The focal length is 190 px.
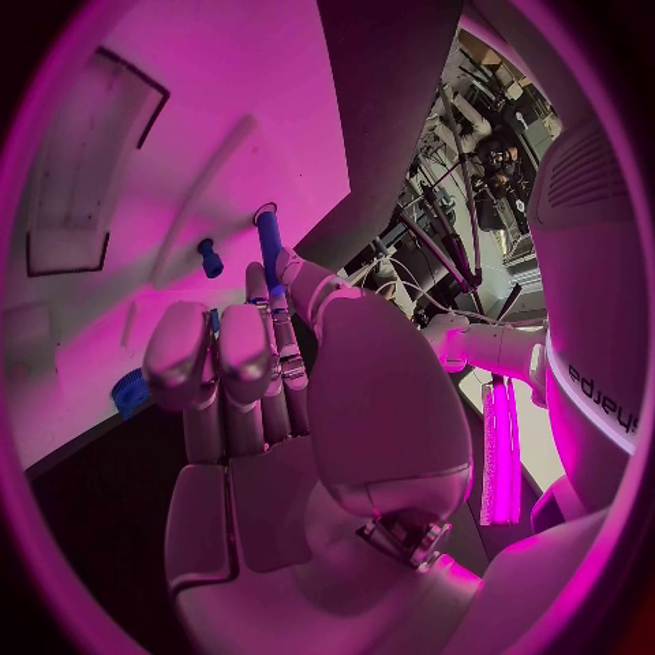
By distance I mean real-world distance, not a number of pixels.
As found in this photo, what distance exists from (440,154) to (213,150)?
3.137 meters

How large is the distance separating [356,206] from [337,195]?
90 mm

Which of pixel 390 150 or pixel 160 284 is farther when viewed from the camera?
pixel 390 150

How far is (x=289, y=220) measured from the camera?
17.0cm

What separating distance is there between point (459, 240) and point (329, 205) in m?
0.546

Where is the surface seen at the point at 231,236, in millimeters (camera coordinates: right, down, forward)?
(-69, -55, 124)

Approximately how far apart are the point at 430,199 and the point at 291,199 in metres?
0.627

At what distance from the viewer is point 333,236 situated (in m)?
0.318

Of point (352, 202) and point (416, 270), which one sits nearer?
point (352, 202)

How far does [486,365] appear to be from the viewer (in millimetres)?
326

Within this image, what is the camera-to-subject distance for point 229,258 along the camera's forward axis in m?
0.146

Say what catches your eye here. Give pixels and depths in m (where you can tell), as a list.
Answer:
- board (205, 111)
- peg (266, 242): 0.123 m

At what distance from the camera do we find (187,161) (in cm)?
6.0

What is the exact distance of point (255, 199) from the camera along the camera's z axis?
4.42 inches

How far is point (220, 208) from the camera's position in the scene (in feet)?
0.312

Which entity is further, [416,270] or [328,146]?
[416,270]

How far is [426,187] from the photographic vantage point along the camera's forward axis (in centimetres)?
51.7

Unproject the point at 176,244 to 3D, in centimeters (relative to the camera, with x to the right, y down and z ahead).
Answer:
(-9.1, -4.1, 8.9)
